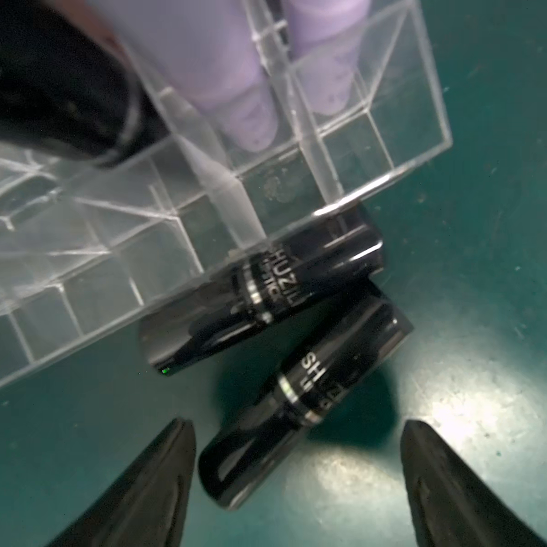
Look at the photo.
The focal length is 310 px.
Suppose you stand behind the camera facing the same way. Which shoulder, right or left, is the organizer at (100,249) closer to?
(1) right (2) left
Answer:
2
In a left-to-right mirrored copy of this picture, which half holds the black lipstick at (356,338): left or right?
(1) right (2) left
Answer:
2
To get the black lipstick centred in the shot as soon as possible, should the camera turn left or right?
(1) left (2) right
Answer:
2
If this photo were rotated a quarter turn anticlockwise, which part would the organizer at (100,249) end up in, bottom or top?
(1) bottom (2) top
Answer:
1
